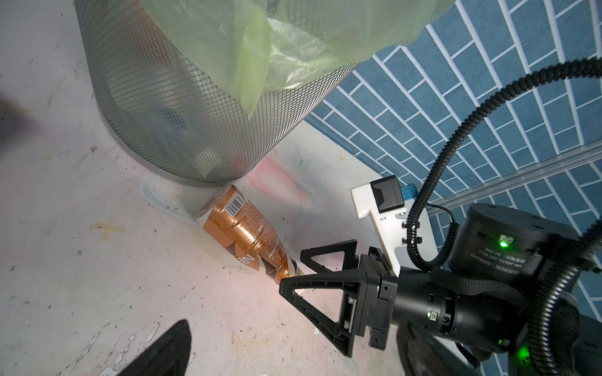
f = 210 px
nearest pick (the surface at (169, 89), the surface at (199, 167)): surface at (169, 89)
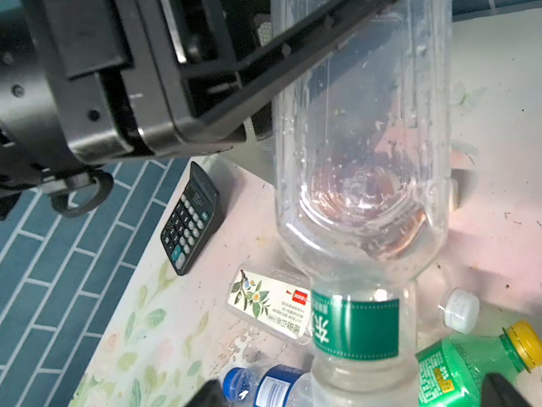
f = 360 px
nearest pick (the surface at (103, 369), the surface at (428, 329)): surface at (428, 329)
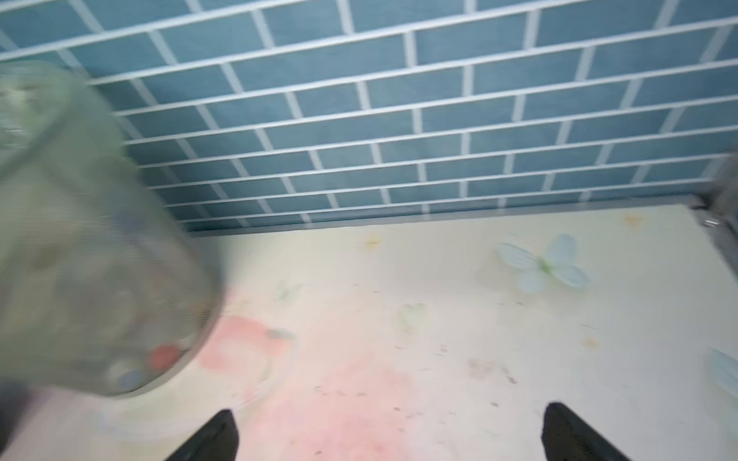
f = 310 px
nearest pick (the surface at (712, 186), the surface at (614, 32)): surface at (614, 32)
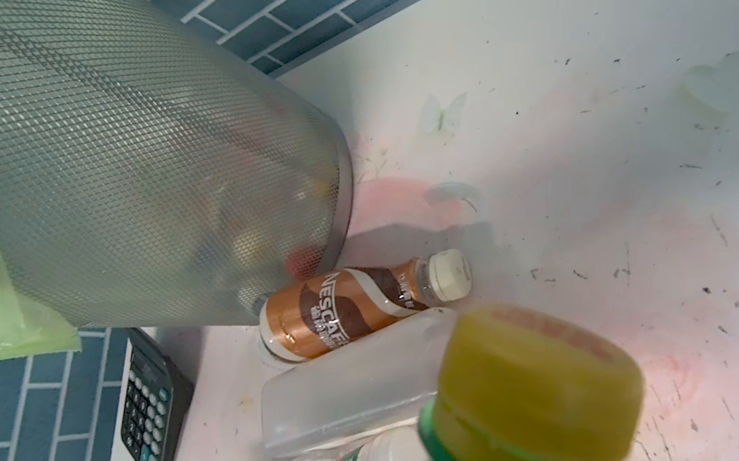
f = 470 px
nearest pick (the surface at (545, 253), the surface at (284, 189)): surface at (545, 253)
